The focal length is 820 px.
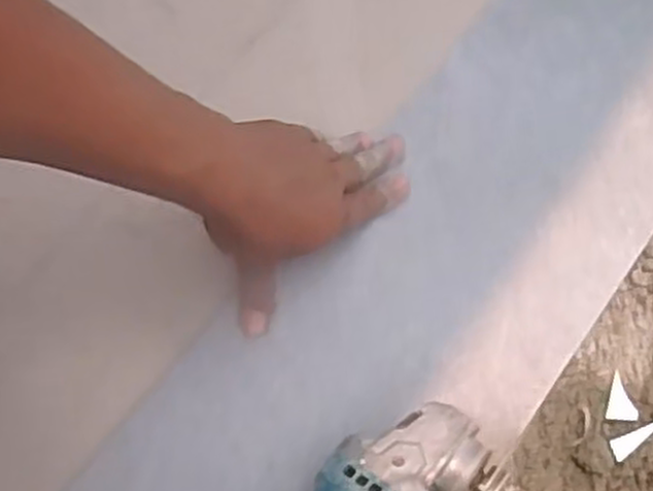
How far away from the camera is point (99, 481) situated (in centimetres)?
49.0

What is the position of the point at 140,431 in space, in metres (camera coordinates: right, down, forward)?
(-0.108, 0.110, 0.501)

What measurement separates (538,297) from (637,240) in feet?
0.264

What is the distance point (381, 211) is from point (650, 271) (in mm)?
292

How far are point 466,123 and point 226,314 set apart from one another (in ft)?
0.700

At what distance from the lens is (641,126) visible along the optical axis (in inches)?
22.28

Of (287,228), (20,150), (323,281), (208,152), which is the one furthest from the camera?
(323,281)

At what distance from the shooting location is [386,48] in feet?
2.035

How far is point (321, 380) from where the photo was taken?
0.501 meters

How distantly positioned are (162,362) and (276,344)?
0.229 ft

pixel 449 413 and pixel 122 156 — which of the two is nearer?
pixel 122 156

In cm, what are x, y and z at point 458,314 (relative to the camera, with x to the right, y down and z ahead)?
(8.4, 4.3, 51.3)

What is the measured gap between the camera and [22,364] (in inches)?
20.75

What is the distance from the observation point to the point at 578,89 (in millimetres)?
587

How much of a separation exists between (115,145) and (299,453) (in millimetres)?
214

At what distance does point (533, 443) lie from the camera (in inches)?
24.29

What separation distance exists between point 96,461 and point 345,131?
26.7 centimetres

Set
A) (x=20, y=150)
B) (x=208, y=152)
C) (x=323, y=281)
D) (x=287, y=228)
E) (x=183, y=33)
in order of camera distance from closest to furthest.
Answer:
(x=20, y=150), (x=208, y=152), (x=287, y=228), (x=323, y=281), (x=183, y=33)

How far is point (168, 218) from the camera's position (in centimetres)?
57.7

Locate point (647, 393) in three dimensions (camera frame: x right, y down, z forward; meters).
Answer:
(0.259, 0.120, 0.636)

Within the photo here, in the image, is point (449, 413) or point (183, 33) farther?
point (183, 33)

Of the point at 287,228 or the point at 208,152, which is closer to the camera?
the point at 208,152

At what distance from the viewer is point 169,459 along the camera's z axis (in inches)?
19.35
